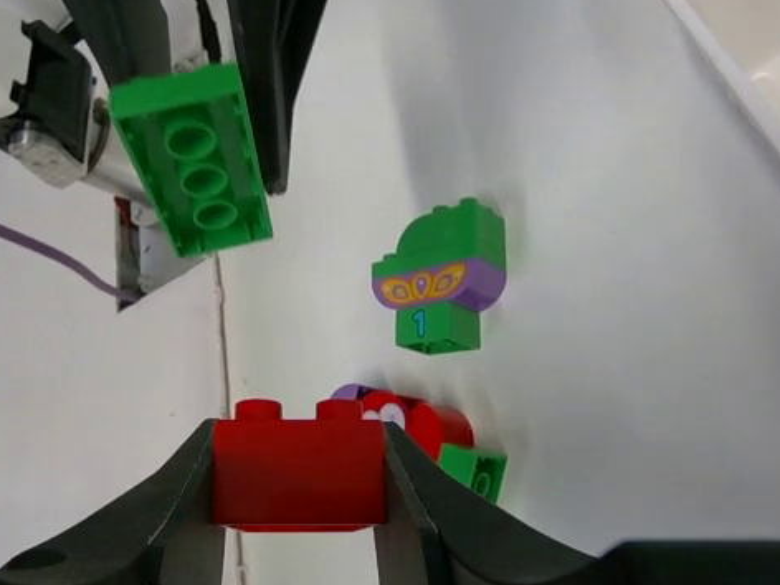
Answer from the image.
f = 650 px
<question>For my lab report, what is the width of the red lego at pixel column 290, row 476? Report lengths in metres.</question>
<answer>0.020 m.</answer>
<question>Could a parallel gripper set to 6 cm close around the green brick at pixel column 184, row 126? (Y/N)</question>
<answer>Y.</answer>
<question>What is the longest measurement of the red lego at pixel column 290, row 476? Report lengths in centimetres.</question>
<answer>3.1 cm.</answer>
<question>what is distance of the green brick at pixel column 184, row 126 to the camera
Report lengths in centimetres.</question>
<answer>15.3 cm.</answer>
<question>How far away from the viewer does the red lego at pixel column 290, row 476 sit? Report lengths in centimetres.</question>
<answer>11.7 cm.</answer>
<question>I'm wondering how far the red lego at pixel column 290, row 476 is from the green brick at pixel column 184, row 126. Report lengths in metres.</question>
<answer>0.087 m.</answer>
